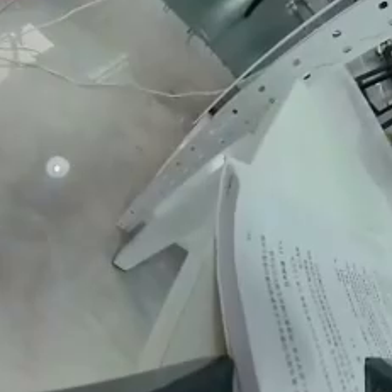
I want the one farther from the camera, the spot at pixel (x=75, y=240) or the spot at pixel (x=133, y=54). spot at pixel (x=133, y=54)
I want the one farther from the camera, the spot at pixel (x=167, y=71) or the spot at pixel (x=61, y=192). spot at pixel (x=167, y=71)
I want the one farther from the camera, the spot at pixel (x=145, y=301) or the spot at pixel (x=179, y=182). spot at pixel (x=145, y=301)
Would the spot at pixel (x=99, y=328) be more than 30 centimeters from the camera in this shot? Yes
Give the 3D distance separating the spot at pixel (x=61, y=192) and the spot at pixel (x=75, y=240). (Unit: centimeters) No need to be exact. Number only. 14
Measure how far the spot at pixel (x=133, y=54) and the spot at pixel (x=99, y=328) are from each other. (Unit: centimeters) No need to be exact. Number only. 94
